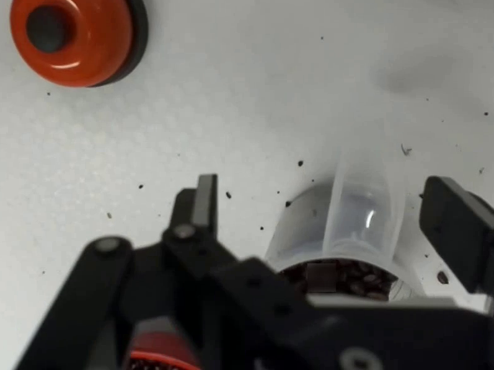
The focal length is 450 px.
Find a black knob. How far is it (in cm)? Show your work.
Location: (48, 29)
Opposite edges: (48, 5), (48, 52)
Size in the image = 52 - 5 = 47 px
Real size: about 2.2 cm
Distance from the camera = focal length * real size / size in the image = 450 * 2.2 / 47 = 21.1 cm
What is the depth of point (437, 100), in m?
0.239
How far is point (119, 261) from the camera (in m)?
0.104
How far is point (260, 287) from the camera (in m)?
0.091
